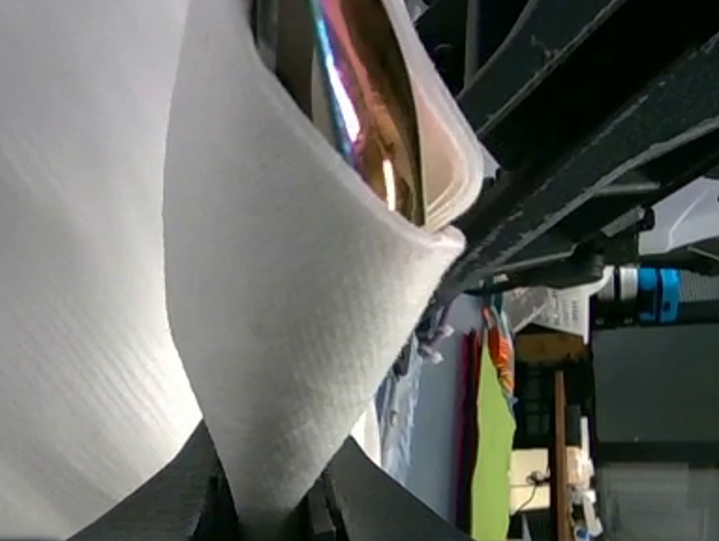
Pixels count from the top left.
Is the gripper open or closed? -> The gripper is closed on the white material.
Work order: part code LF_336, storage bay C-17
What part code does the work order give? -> LF_336
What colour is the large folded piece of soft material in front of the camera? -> White
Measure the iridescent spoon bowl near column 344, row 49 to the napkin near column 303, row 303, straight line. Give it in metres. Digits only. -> 0.026
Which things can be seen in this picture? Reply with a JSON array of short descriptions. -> ["folded white napkin or cloth", "shiny iridescent metal item", "black metal framework", "bright green item", "blue cylindrical item", "dark gripper fingers"]
